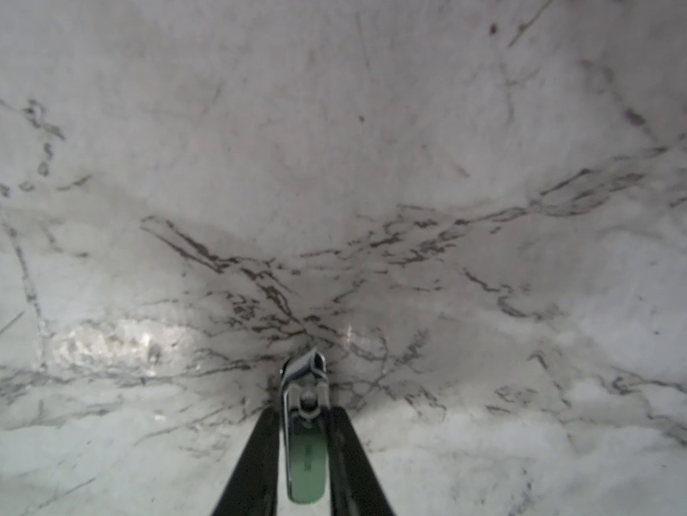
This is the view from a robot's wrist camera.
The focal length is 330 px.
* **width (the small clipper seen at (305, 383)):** 1.2 centimetres
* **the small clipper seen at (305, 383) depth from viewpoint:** 8.9 centimetres
